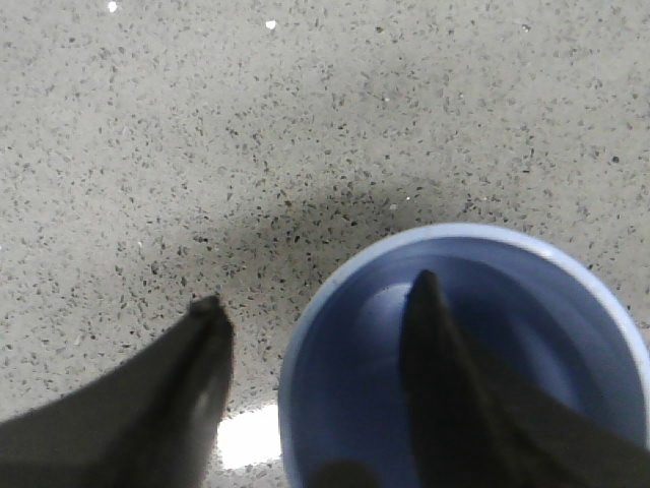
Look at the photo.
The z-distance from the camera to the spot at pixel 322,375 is 16.0 centimetres.
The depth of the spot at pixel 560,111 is 21.5 centimetres.
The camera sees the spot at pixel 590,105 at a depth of 21.4 centimetres.
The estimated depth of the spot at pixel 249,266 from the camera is 21.7 centimetres.
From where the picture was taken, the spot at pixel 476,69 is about 22.0 centimetres away.
